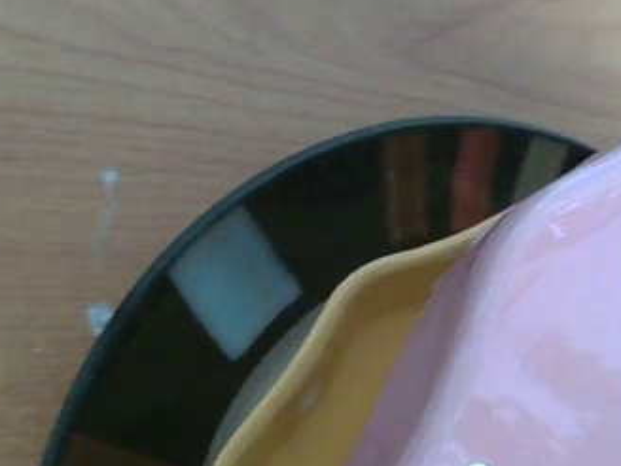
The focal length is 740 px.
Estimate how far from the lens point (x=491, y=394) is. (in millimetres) I'd say 120 mm.
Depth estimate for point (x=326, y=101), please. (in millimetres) Maybe 208 mm.
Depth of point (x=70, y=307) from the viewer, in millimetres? 171 mm, roughly.
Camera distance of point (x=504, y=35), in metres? Estimated at 0.236 m.
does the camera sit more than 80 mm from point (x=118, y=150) yep
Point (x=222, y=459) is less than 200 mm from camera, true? yep
